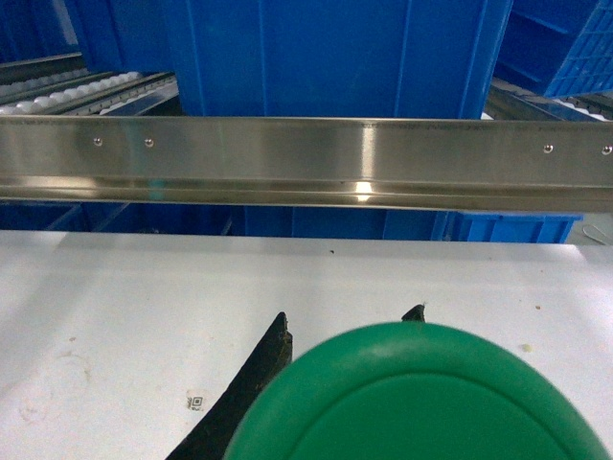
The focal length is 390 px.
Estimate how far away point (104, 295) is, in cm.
43.6
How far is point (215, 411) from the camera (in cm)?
8.1
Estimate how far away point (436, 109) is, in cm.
39.7
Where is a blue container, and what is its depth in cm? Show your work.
Location: (278, 57)
Edge pixels: (173, 59), (495, 59)
Size in pixels = 495 - 173 = 322 px
Physical size ≈ 31.2 cm
Distance from the camera = focal length × physical size / size in pixels = 390 × 31.2 / 322 = 37.8 cm
